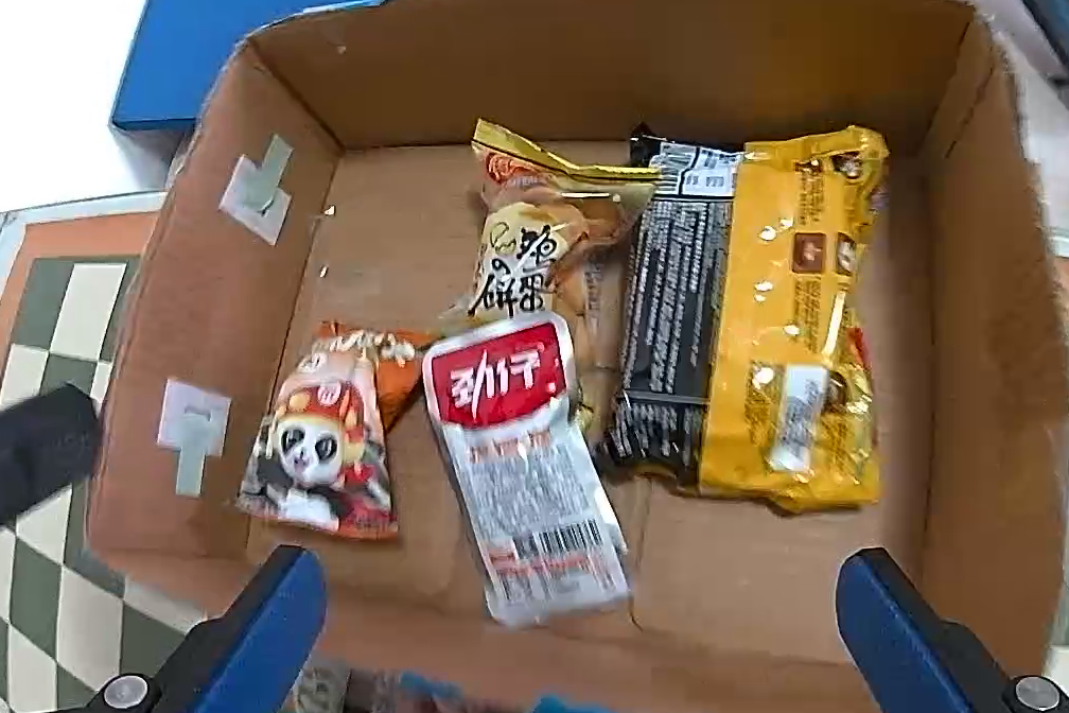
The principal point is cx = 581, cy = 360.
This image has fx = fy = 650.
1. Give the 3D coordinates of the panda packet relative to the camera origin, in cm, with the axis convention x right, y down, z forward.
(-10.7, 3.3, 26.5)
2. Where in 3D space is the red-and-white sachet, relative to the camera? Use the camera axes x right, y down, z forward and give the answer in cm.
(-2.2, 4.1, 27.3)
